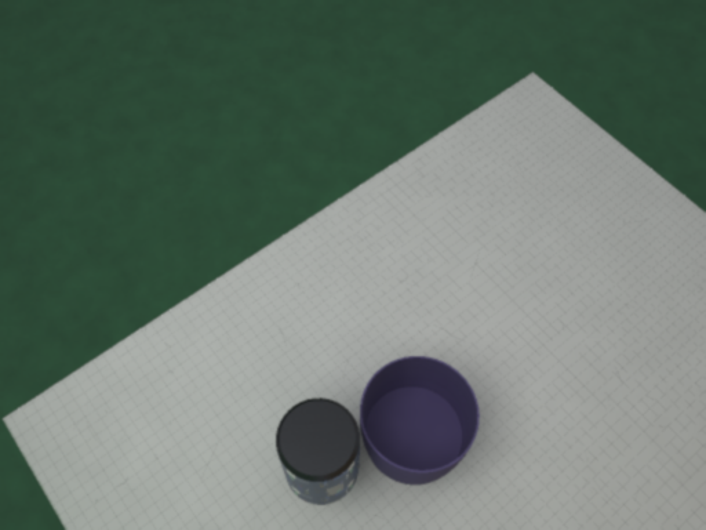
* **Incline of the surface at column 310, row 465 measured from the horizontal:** 0°
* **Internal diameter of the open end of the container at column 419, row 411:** 0.108 metres
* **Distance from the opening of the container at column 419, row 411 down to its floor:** 0.071 metres
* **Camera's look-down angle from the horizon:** 61°
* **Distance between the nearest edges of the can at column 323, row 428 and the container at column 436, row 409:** 0.006 metres
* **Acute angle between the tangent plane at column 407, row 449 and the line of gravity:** 90°
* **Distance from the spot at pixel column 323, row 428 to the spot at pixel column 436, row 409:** 0.161 metres
